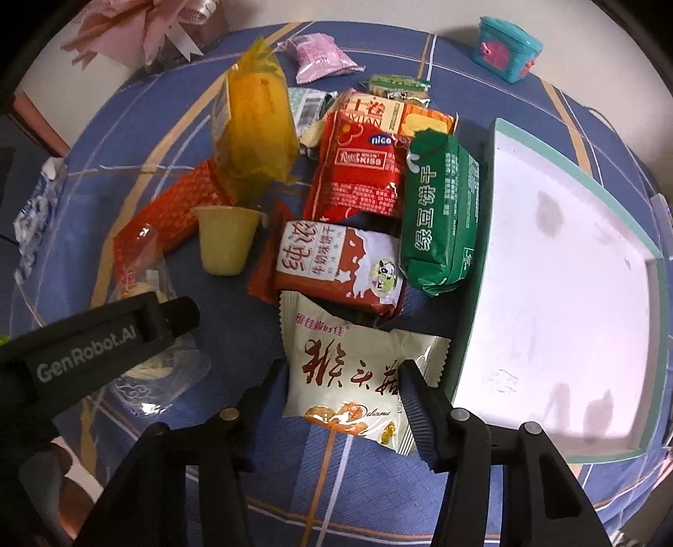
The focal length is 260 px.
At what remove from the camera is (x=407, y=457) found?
126 millimetres

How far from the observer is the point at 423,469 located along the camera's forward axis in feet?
0.404

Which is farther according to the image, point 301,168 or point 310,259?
point 301,168

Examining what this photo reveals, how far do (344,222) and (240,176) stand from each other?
6.5 cm

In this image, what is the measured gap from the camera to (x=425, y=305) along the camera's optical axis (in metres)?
0.144

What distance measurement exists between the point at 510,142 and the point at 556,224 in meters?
0.078

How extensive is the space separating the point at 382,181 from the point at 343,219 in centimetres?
3.1

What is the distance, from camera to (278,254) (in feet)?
0.436

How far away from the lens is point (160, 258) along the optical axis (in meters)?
0.117

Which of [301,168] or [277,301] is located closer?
[277,301]

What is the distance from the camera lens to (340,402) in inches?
4.37

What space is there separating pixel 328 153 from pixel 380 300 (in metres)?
0.088

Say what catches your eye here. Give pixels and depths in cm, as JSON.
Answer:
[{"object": "red-and-white biscuit packet", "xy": [337, 261], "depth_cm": 12.7}, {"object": "white snack packet", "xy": [353, 375], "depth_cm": 11.4}]

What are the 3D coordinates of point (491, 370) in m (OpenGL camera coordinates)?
(0.091, -0.045, -0.133)

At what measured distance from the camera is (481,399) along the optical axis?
13.0 centimetres

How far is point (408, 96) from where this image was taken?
151 mm

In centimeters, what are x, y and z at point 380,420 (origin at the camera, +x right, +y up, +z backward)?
(1.9, -6.0, -11.4)
